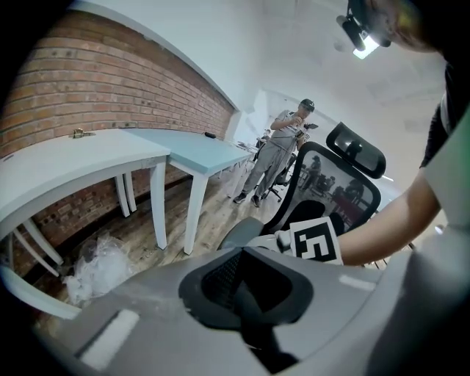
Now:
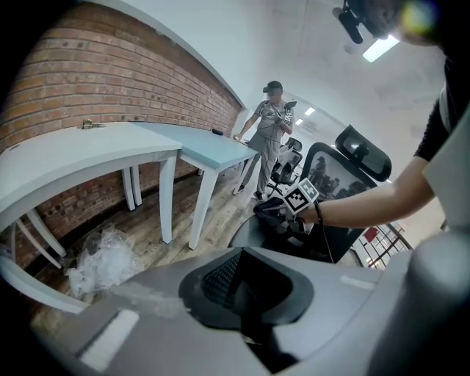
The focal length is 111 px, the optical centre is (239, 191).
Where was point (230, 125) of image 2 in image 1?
[224, 127]
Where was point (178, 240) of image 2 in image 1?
[174, 245]
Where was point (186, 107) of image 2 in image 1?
[177, 111]
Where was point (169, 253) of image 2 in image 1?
[164, 259]
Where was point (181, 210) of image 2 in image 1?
[176, 215]
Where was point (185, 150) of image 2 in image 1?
[173, 156]
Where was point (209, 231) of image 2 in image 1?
[205, 235]
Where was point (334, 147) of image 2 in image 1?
[325, 145]
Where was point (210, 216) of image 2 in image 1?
[205, 220]
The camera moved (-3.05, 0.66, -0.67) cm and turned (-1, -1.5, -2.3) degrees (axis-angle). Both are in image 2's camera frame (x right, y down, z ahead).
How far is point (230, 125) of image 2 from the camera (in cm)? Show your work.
Match in image 1: (224, 127)
Lens distortion: too large to triangulate
Depth by eye ≈ 206.1 cm
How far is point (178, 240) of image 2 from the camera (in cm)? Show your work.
Match in image 1: (174, 245)
Lens distortion: too large to triangulate
Depth by eye ≈ 81.4 cm
